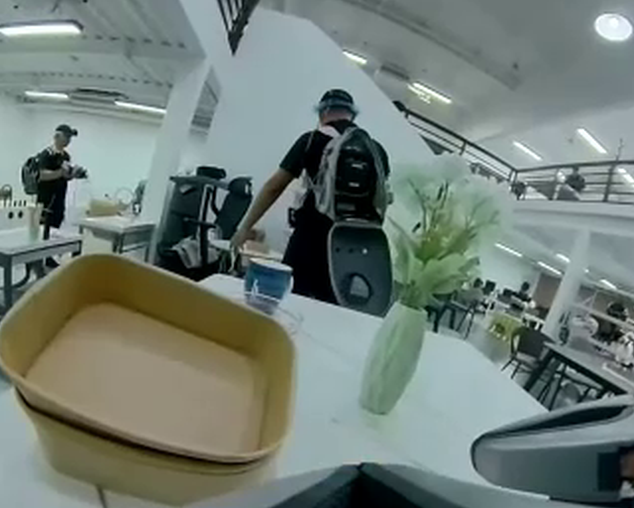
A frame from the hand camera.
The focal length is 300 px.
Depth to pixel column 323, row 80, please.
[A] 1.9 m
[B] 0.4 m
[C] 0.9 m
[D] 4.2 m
[D]
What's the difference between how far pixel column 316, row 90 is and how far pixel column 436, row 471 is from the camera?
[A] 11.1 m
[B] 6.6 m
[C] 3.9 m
[C]
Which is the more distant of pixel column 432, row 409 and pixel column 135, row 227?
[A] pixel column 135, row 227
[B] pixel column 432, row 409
[A]
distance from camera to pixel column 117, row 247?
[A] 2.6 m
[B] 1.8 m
[A]
